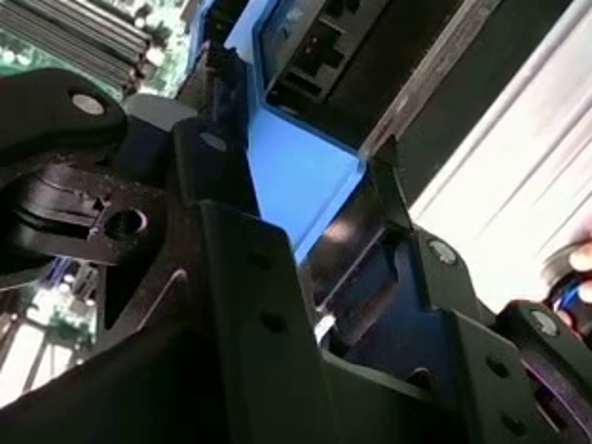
Comparing the spot at pixel (524, 107) with the spot at pixel (435, 388), the object at greater depth is the spot at pixel (524, 107).
From the camera's viewpoint, the closer of the spot at pixel (511, 156) and the spot at pixel (143, 285) is the spot at pixel (143, 285).
When the spot at pixel (380, 241) and the spot at pixel (42, 150) are compared by camera distance, the farther is the spot at pixel (380, 241).
The scene depth at the spot at pixel (393, 391) is 9.2 cm.
The spot at pixel (143, 285) and the spot at pixel (393, 391) are 3.6 cm apart.
distance from the spot at pixel (380, 241) to the spot at pixel (511, 156) is roughly 34.5 cm
